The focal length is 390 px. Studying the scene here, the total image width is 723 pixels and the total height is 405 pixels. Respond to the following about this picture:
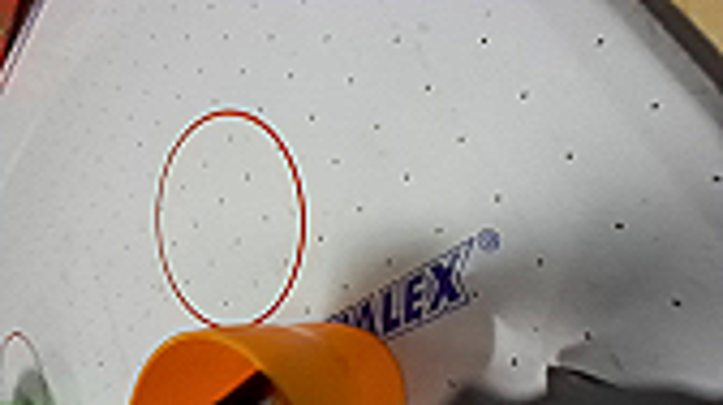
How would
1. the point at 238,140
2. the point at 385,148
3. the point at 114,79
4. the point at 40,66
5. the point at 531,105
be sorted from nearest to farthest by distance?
1. the point at 531,105
2. the point at 385,148
3. the point at 238,140
4. the point at 114,79
5. the point at 40,66

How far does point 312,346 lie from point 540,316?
78 millimetres

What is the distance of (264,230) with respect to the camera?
0.668ft

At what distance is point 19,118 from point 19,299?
0.595 ft

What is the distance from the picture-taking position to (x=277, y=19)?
0.20 m

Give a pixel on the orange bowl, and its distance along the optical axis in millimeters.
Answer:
(268,364), 111 millimeters

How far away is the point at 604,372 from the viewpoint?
4.79 inches

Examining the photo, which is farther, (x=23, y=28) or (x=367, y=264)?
(x=23, y=28)

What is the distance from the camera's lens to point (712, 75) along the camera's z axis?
0.11 metres

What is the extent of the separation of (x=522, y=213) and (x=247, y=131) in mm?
146

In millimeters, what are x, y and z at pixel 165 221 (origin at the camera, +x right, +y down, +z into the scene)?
(-126, 12, 252)

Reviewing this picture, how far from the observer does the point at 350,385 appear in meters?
0.13

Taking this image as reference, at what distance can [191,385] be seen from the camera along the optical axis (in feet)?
0.47

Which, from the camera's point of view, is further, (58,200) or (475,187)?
(58,200)

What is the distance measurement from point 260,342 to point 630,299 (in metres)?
0.11

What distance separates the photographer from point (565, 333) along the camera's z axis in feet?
0.42

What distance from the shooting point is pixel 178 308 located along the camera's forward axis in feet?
0.80

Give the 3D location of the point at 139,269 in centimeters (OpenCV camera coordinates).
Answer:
(-15.3, 4.6, 26.9)
